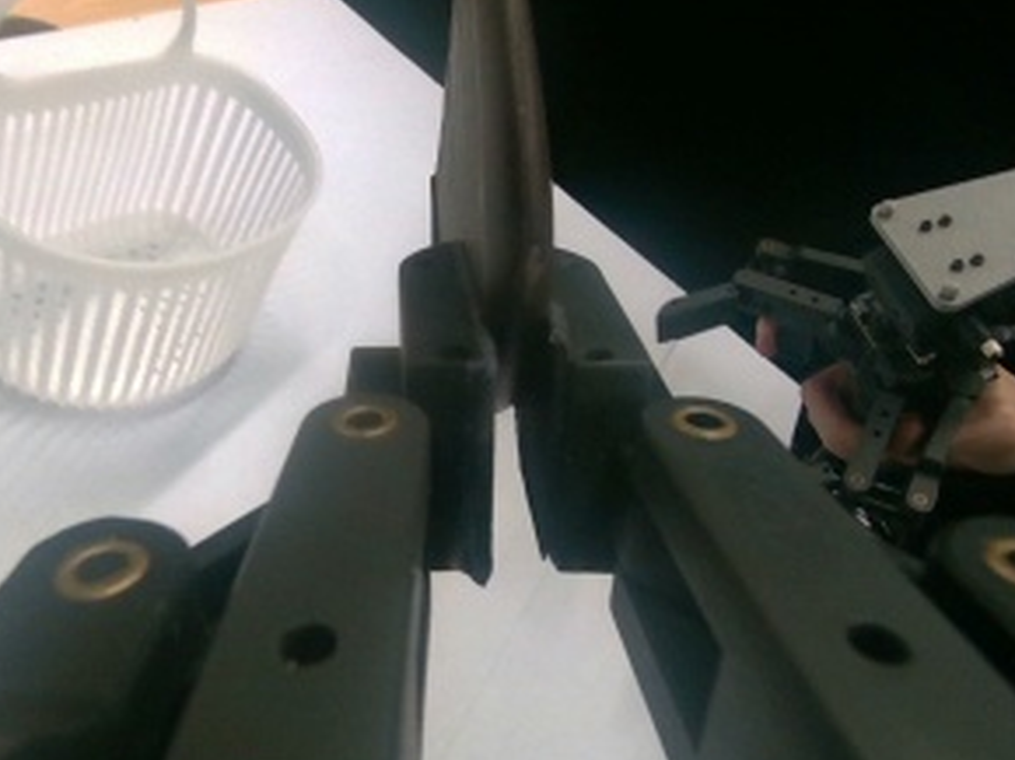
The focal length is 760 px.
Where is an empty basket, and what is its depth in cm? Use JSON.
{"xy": [117, 239], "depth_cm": 34.8}
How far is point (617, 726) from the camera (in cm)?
32.8
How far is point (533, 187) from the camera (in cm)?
9.3
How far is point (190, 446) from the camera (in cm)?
31.0
